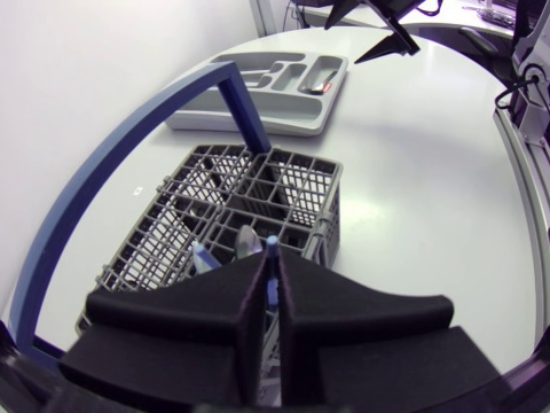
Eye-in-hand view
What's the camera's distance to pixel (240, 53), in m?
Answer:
approximately 0.582 metres
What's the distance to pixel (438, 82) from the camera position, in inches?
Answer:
approximately 17.2 inches
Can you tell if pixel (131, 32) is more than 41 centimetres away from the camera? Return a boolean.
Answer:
true
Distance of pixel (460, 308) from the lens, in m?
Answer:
approximately 0.203 metres
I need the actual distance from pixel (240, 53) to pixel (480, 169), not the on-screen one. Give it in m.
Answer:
approximately 0.599 metres
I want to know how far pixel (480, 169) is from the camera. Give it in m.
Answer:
approximately 0.291 metres
